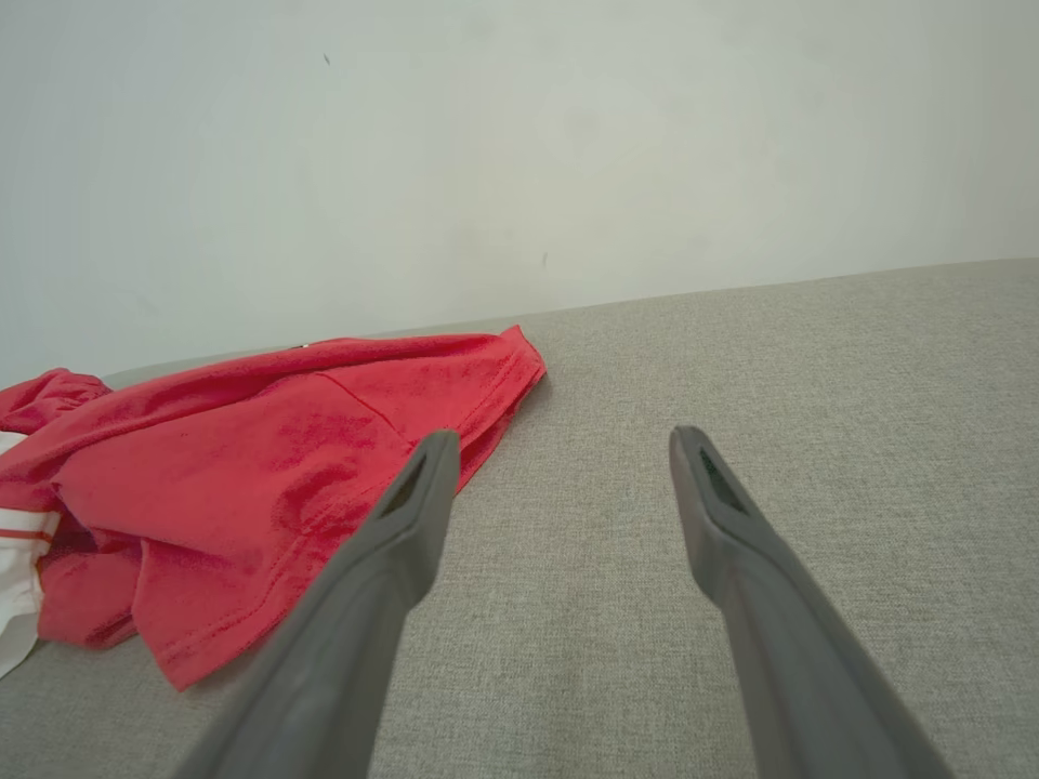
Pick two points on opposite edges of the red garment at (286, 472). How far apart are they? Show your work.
Real size ≈ 26.4 cm
Edge pixels: (43, 587), (537, 355)
Size in pixels = √((537 − 43)² + (587 − 355)²) = 546 px
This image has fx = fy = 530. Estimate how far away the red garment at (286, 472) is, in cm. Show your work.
Depth = focal length × real size / size in pixels = 530 × 26.4 / 546 = 25.6 cm
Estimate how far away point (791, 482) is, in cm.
23.3
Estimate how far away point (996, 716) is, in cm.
15.0
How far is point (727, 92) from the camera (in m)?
0.513
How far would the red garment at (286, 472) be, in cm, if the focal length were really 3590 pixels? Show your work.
Depth = focal length × real size / size in pixels = 3590 × 26.4 / 546 = 173.6 cm
